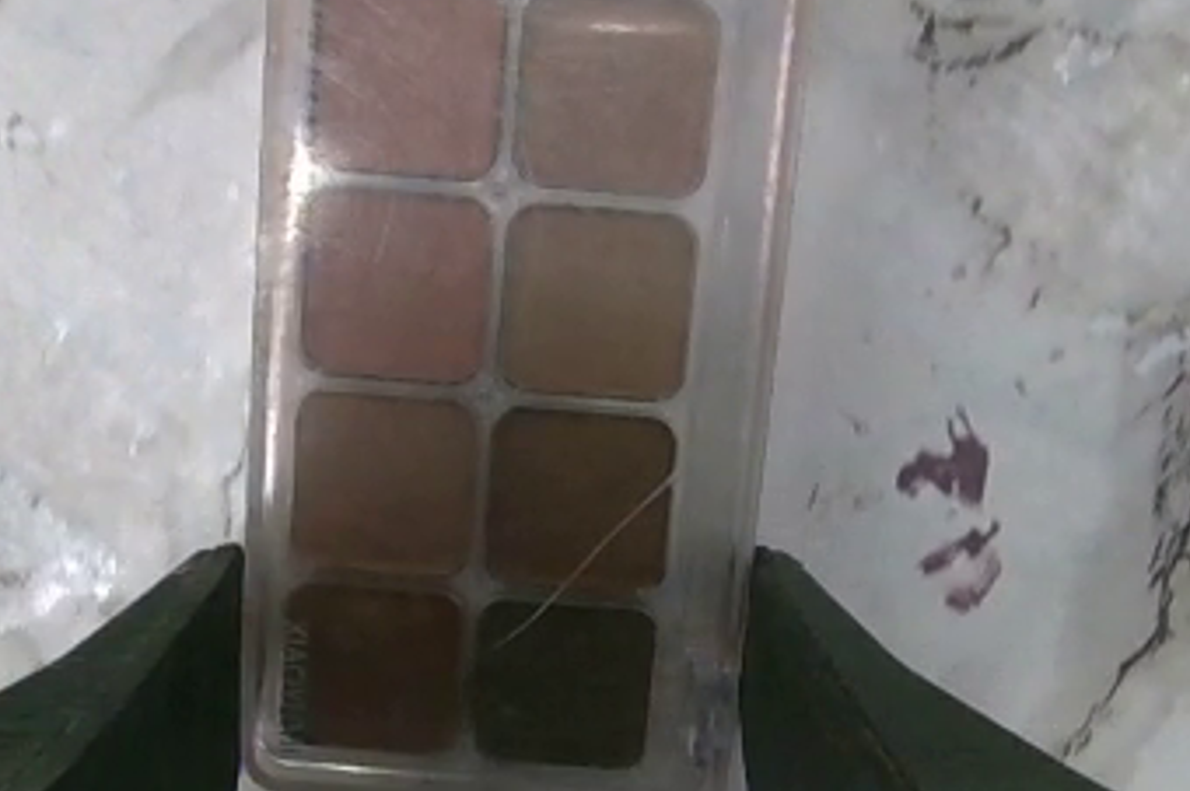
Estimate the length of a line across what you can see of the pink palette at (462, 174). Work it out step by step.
Real span ~ 5.4 cm
Edges: (259, 166), (784, 189)
Apparent span = sqrt((784 - 259)**2 + (189 - 166)**2) = 526 px
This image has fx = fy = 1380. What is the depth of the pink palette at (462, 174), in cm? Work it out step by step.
Depth = focal length * real span / apparent span = 1380 * 5.4 / 526 = 14.2 cm
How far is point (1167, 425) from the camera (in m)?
0.148
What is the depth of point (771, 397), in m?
0.149
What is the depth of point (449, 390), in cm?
14.2
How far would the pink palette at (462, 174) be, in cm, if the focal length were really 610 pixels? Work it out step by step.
Depth = focal length * real span / apparent span = 610 * 5.4 / 526 = 6.3 cm
